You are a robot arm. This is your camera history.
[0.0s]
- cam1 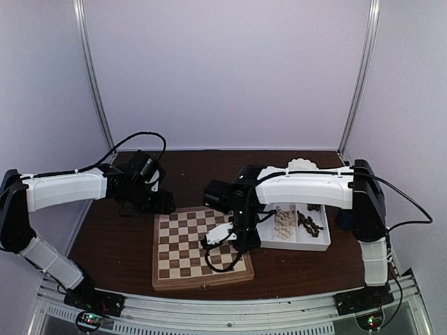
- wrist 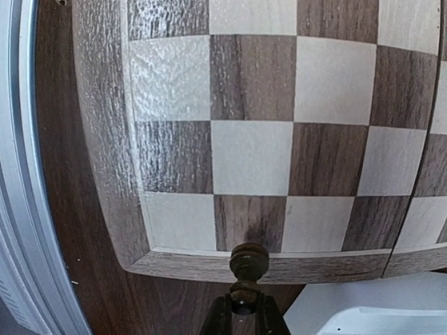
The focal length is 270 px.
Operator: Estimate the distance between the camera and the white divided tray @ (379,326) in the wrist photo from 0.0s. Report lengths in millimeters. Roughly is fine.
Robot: 177
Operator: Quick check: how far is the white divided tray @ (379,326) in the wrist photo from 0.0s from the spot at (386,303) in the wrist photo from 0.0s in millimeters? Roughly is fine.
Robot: 99
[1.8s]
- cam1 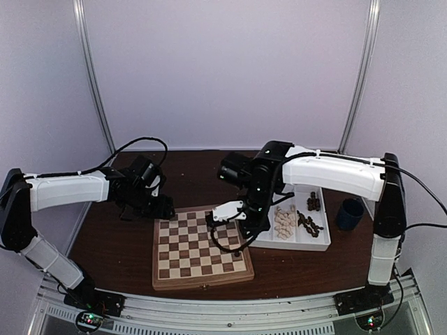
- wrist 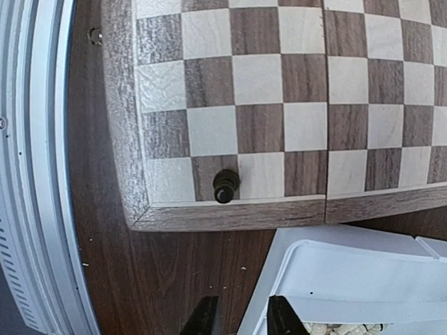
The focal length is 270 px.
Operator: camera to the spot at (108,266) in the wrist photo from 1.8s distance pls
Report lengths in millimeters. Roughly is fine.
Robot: 230
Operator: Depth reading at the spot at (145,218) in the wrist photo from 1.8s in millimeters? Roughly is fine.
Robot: 185
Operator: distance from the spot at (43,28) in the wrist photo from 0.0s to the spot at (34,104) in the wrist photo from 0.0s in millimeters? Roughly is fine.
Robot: 43
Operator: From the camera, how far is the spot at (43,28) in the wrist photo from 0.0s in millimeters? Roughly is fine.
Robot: 108
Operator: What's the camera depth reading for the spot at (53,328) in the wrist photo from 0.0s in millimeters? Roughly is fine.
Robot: 232
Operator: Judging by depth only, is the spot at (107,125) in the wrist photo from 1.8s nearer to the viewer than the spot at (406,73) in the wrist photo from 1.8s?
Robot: No
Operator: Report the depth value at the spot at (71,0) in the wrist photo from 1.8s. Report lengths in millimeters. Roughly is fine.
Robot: 166
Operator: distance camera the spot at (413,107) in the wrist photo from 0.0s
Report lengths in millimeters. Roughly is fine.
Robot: 85
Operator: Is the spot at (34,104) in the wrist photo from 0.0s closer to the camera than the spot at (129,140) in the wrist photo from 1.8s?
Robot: Yes
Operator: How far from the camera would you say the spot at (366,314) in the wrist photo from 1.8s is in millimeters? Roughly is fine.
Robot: 208
